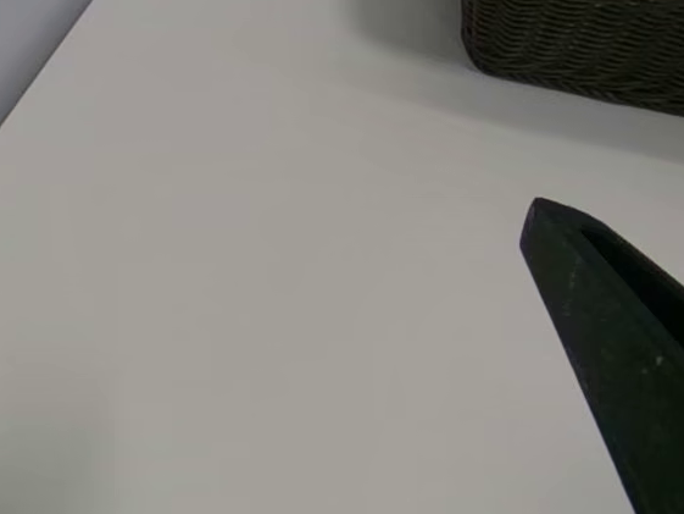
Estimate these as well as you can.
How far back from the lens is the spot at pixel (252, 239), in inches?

The camera is 16.1 inches from the spot at pixel (252, 239).

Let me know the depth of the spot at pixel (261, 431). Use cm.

The spot at pixel (261, 431) sits about 34.0 centimetres away.

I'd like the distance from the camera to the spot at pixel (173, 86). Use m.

Roughly 0.475 metres from the viewpoint.

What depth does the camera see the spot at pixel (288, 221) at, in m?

About 0.422 metres.

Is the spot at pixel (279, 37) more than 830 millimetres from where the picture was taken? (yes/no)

no

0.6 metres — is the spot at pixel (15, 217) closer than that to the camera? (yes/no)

yes

